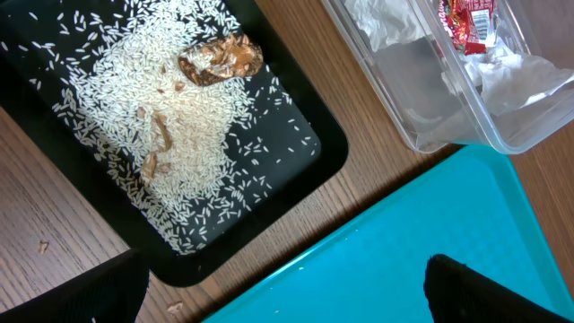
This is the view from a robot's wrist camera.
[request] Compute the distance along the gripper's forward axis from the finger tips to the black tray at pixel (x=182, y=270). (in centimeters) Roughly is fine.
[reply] The black tray at pixel (x=182, y=270) is 11cm ahead.
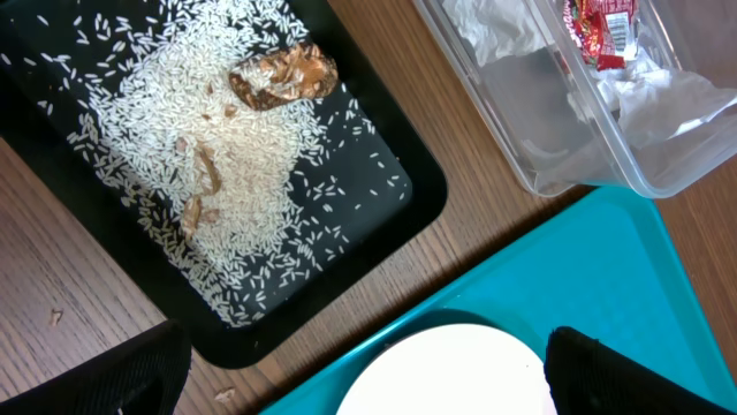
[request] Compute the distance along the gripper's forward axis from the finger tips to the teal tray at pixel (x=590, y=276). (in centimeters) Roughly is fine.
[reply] The teal tray at pixel (x=590, y=276) is 19cm ahead.
